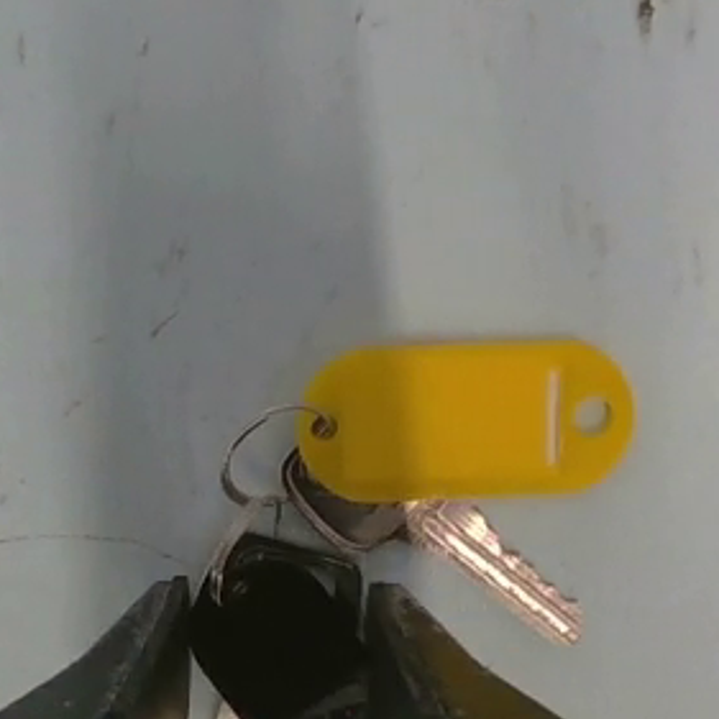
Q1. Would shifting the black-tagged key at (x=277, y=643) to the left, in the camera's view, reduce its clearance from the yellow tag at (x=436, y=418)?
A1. No

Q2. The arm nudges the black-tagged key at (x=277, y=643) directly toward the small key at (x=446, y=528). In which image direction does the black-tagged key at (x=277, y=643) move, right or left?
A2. Right

